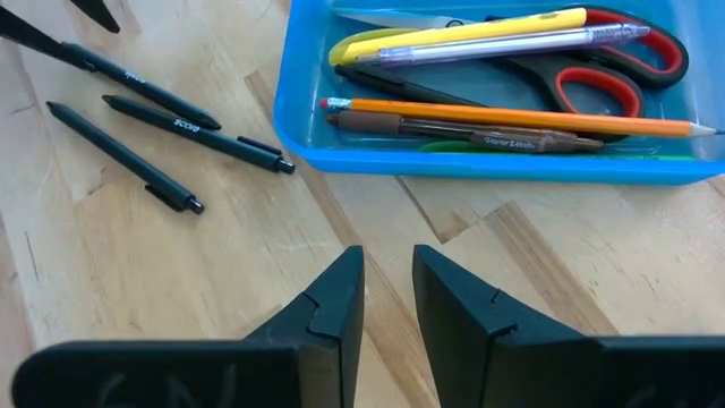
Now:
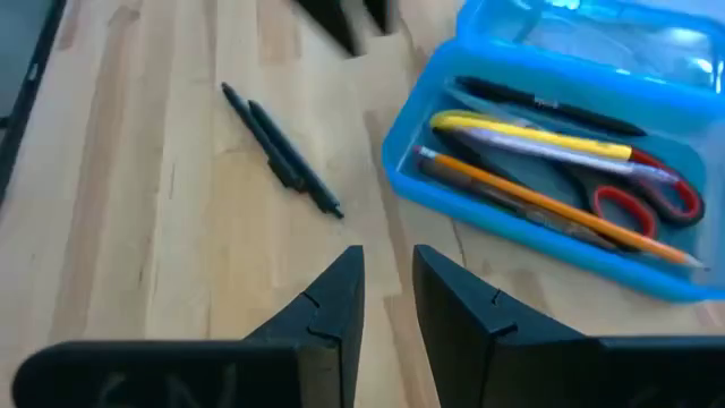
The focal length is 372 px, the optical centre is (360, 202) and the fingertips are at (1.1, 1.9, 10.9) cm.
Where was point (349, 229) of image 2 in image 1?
[276, 235]
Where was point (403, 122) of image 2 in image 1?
[292, 75]
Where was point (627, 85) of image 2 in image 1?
out of view
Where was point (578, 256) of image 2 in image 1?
[560, 174]
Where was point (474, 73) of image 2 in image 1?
out of view
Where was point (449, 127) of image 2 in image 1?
[353, 60]
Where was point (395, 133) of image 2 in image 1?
[286, 93]
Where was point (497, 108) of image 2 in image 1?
[405, 13]
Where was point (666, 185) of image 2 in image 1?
[636, 41]
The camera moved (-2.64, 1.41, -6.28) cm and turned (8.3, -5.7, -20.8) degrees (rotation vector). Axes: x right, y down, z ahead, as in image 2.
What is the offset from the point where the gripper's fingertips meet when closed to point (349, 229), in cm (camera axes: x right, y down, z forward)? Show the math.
Same point in image 1: (276, 235)
Lens distortion: small
Without the rotation = (276, 235) rotated by (-8.3, 5.7, 20.8) degrees = (296, 262)
Shift in x = 296 - 349 = -53 px
Pixels from centre = 296 - 360 = -64 px
Depth = (focal length * move right - pixels from centre * move ahead) / shift = (372 * (-2.64) - (-64) * (-6.28)) / (-53) = (-982.08 - 401.92) / (-53) = -1384 / (-53) = 26.1 cm
Right of the camera = (x - centre x) * depth / focal length = (349 - 360) * 26.1 / 372 = -0.8 cm
Down from the camera = (y - centre y) * depth / focal length = (229 - 202) * 26.1 / 372 = 1.9 cm
Offset = (right, down, depth) - fingertips = (-0.8, 1.9, 26.1) - (1.1, 1.9, 10.9) = (-1.9, 0.0, 15.2) cm
Between the fingers? no
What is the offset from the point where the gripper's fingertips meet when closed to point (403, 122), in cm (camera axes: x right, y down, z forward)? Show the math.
Same point in image 1: (292, 75)
Lens distortion: small
Without the rotation = (292, 75) rotated by (-8.3, 5.7, 20.8) degrees = (368, 124)
Shift in x = 368 - 403 = -35 px
Pixels from centre = 368 - 360 = 8 px
Depth = (focal length * move right - pixels from centre * move ahead) / shift = (372 * (-2.64) - 8 * (-6.28)) / (-35) = (-982.08 - (-50.24)) / (-35) = -931.84 / (-35) = 26.6 cm
Right of the camera = (x - centre x) * depth / focal length = (403 - 360) * 26.6 / 372 = 3.1 cm
Down from the camera = (y - centre y) * depth / focal length = (122 - 202) * 26.6 / 372 = -5.7 cm
Offset = (right, down, depth) - fingertips = (3.1, -5.7, 26.6) - (1.1, 1.9, 10.9) = (2.0, -7.6, 15.7) cm
Between the fingers? no
